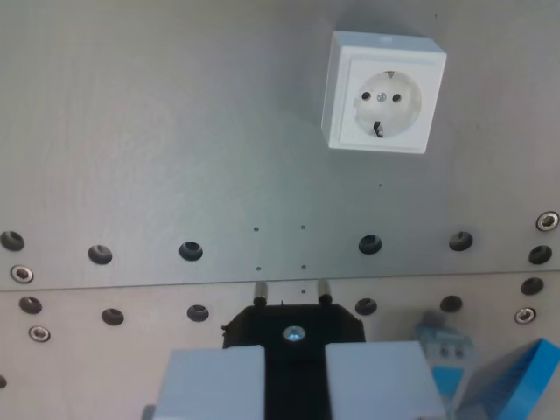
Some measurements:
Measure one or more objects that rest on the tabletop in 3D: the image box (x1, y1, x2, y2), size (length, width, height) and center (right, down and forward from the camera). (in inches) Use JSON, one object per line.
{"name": "white power socket", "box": [321, 32, 446, 153], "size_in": [2.4, 2.4, 2.1], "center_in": [2.3, -3.0, 13.0]}

